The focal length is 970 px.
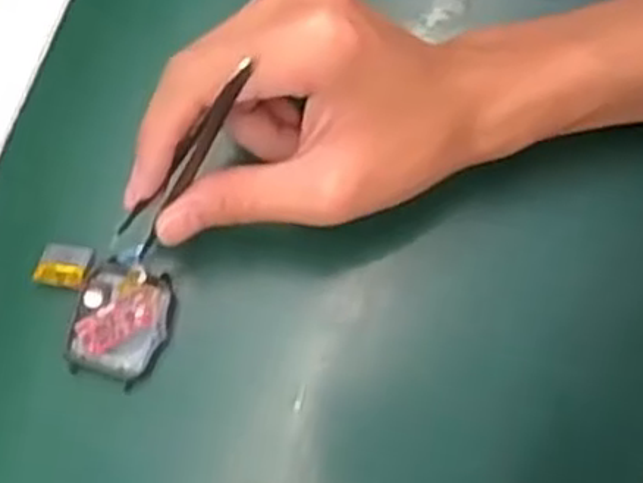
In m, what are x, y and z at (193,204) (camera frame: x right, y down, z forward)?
(-0.047, -0.013, 0.351)

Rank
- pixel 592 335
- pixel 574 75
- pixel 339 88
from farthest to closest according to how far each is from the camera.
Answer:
pixel 592 335, pixel 574 75, pixel 339 88

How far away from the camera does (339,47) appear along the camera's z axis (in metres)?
0.316

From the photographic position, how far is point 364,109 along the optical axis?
33.0 centimetres

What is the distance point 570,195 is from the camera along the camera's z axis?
42.8cm

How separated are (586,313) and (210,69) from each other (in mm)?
203

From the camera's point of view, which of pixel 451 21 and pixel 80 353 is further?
pixel 451 21

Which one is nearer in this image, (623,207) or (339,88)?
(339,88)

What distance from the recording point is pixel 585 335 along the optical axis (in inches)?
16.46

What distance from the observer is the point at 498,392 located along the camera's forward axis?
0.417 metres

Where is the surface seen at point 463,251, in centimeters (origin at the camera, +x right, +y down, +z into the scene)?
(6.4, 0.5, 43.5)

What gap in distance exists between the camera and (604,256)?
423mm

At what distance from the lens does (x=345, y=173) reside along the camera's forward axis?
33.8cm

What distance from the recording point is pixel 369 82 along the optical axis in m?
0.328

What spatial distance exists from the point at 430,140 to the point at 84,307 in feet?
0.503

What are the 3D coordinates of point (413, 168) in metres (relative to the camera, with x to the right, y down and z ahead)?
(0.032, -0.026, 0.344)

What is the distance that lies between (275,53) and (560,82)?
0.384 ft

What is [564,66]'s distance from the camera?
0.364 meters

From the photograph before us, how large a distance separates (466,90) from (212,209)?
0.332ft

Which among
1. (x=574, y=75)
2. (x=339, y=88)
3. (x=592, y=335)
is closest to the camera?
(x=339, y=88)

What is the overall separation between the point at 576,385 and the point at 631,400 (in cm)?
2.3

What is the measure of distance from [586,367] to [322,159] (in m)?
0.158

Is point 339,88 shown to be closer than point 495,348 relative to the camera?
Yes
